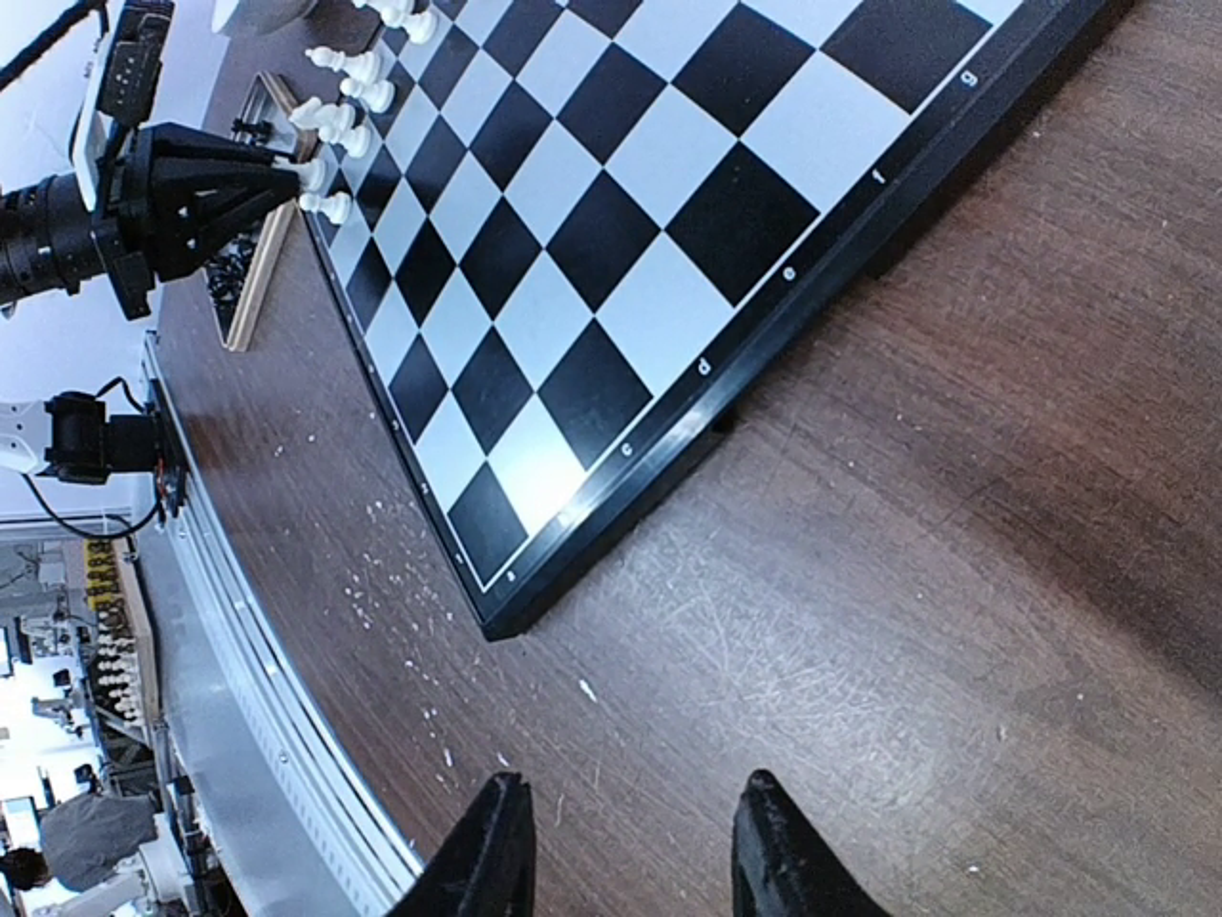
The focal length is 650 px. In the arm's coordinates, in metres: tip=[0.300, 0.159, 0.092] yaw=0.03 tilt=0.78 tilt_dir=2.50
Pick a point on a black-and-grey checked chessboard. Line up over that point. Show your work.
Black-and-grey checked chessboard: at (604, 190)
Going straight down, the gripper lands at: (826, 670)
Gap right in the picture: about -0.053 m
Gap up in the picture: about 0.134 m
Picture right, in the arm's axes = (cos(yaw), sin(yaw)) = (cos(0.03), sin(0.03)) = (1.000, 0.030)
Picture up, in the arm's axes = (-sin(yaw), cos(yaw)) = (-0.030, 1.000)
Move = gap right * picture right + gap up * picture up = -0.053 * (1.000, 0.030) + 0.134 * (-0.030, 1.000) = (-0.057, 0.132) m
New position = tip + move = (0.300, 0.159) + (-0.057, 0.132) = (0.243, 0.291) m
Length of the move = sqrt((-0.057)^2 + 0.132^2) = 0.144 m
Already lined up (within 0.02 m)? 0.144 >= 0.02, so no
